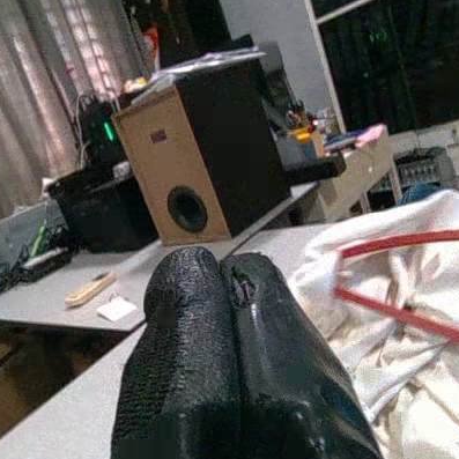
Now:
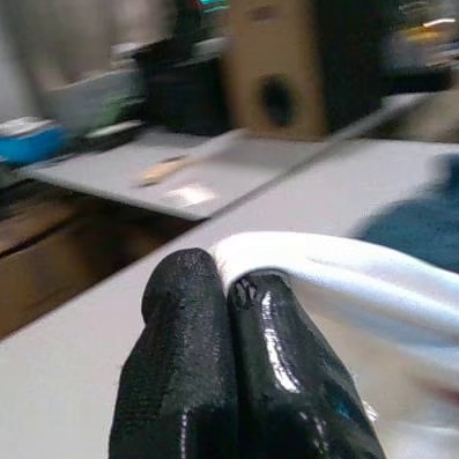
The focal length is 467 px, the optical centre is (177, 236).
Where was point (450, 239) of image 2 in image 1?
hidden
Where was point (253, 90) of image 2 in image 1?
[163, 203]
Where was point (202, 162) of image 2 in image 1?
[126, 276]
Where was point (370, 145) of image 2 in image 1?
[275, 234]
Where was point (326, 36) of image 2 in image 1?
[217, 148]
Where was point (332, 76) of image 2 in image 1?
[230, 181]
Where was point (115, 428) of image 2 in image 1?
on the gripper
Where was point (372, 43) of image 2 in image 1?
[259, 148]
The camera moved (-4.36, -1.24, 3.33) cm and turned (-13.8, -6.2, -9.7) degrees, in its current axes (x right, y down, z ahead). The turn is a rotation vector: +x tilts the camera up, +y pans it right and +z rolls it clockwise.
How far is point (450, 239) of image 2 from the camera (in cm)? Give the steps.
Match in image 1: hidden, so can't triangulate
Estimated depth ≈ 48.8 cm
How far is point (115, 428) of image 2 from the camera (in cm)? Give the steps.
Match in image 1: it moves with the camera, so can't triangulate
Estimated depth ≈ 6.1 cm
